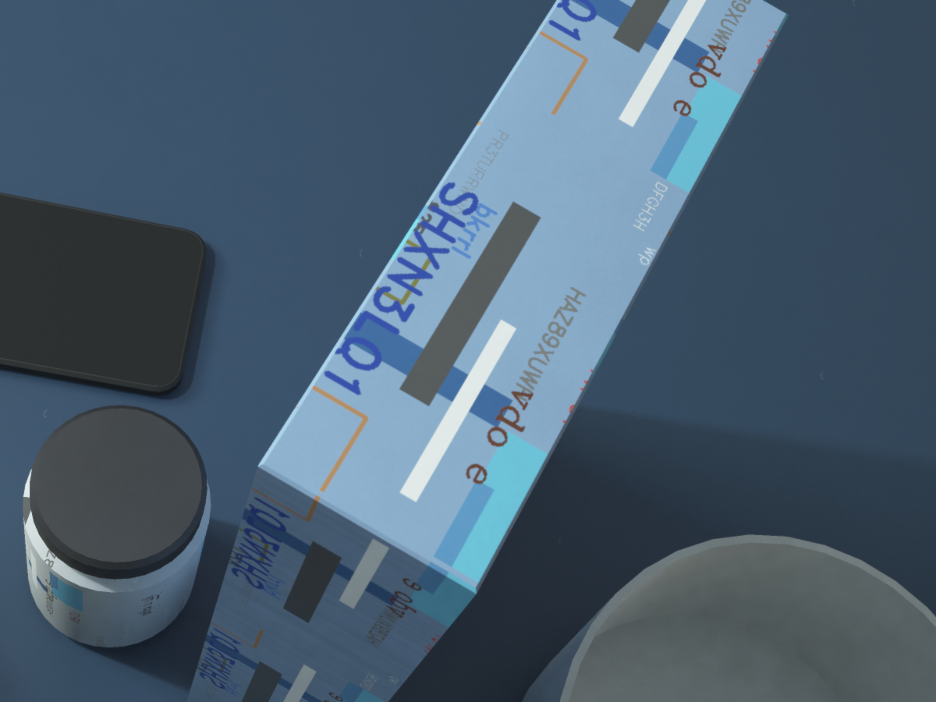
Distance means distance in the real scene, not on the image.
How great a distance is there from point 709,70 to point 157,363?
1.075 ft

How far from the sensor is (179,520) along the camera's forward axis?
1.778ft

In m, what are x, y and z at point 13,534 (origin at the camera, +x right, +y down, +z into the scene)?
(-0.177, 0.071, 0.631)

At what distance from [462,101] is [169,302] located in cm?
17.7

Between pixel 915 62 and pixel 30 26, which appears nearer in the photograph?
pixel 30 26

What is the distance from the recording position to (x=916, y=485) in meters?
0.729

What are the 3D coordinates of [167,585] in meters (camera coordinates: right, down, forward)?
(-0.104, 0.081, 0.563)

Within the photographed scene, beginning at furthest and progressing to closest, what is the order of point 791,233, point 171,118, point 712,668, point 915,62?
point 915,62, point 791,233, point 171,118, point 712,668

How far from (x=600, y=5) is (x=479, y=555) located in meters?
0.149

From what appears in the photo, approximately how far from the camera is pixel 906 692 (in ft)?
2.068

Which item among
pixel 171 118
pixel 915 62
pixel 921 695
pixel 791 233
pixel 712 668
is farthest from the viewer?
pixel 915 62

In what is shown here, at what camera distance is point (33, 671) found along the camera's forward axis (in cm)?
61.1

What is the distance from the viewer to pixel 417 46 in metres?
0.767

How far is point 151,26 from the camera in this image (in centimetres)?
73.9

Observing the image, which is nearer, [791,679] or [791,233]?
[791,679]

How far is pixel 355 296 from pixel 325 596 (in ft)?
1.086

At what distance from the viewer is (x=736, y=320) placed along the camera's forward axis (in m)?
0.743

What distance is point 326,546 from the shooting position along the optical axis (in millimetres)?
357

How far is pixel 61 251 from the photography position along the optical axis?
675 millimetres

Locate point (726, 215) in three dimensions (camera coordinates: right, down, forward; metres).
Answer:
(0.122, -0.064, 0.766)

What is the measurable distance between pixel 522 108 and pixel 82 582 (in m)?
0.252

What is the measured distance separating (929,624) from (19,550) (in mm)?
346

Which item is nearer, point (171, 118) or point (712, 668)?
point (712, 668)
